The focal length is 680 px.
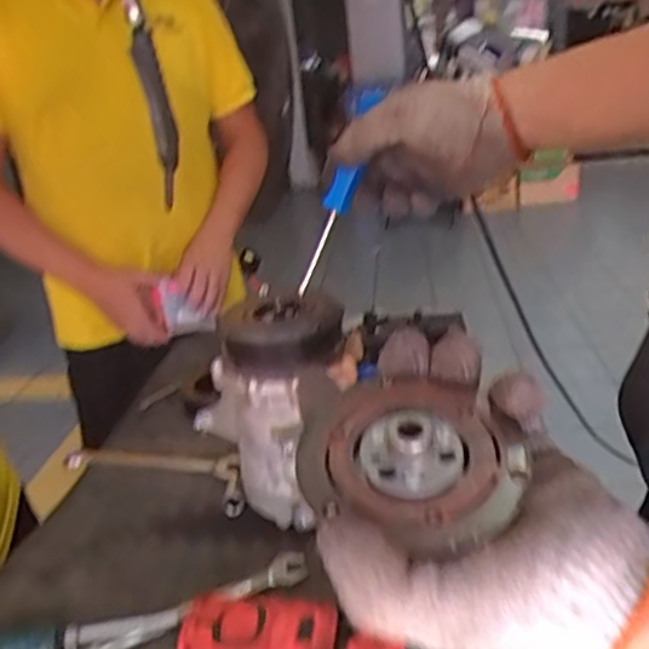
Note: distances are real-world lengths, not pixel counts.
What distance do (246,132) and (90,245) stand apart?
1.419 feet

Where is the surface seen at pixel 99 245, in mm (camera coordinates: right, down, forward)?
(-332, -117, 1004)

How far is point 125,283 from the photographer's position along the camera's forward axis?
1062 millimetres

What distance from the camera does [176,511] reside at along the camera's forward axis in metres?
0.684

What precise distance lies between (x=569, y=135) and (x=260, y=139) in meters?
0.877

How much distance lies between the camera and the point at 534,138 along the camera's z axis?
0.512 metres

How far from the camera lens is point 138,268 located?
1095mm

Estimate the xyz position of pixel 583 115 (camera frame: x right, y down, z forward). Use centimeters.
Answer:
(19.9, -16.1, 52.2)

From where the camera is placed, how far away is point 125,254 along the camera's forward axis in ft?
3.478

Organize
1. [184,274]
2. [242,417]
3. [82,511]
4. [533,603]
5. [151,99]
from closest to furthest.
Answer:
[533,603] → [242,417] → [82,511] → [151,99] → [184,274]

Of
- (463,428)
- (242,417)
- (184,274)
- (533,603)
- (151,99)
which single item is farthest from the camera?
(184,274)

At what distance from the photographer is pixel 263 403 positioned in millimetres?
587

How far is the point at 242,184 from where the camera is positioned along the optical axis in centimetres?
125.1

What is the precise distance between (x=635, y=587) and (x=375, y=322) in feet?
2.264

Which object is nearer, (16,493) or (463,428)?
(463,428)

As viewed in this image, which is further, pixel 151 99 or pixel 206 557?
pixel 151 99

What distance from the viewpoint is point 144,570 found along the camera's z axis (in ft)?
1.953

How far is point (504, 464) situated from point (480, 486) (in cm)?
1.5

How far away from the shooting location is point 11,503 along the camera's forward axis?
813 mm

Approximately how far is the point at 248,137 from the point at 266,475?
826 millimetres

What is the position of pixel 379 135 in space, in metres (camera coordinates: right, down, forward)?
(0.042, -0.143, 0.511)

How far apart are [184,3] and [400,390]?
3.412 ft

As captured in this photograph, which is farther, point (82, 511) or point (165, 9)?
point (165, 9)
